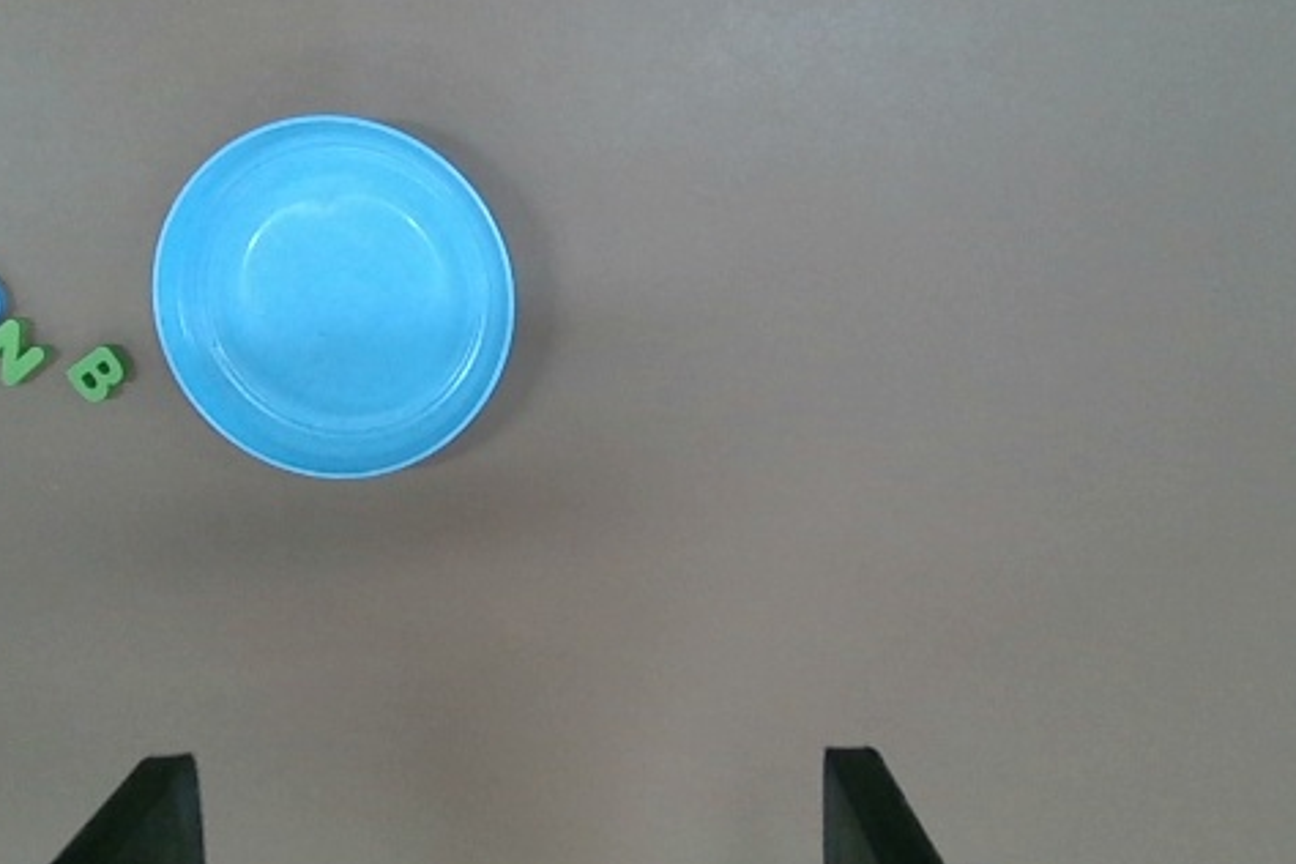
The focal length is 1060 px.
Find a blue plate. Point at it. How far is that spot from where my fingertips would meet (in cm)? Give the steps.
Where the fingertips would meet: at (513, 769), depth ≈ 16.4 cm
Blue plate: at (332, 277), depth ≈ 59.3 cm
Ahead = object depth - fingertip depth = 59.3 - 16.4 = 42.9 cm
Right of the fingertips ≈ -13.0 cm
Down from the fingertips ≈ -12.0 cm
Distance = √(ahead² + right² + down²) = √(42.9² + (-13.0)² + (-12.0)²) = 46.4 cm
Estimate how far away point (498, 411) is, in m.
0.609
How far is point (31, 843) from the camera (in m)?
0.680
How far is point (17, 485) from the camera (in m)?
0.630
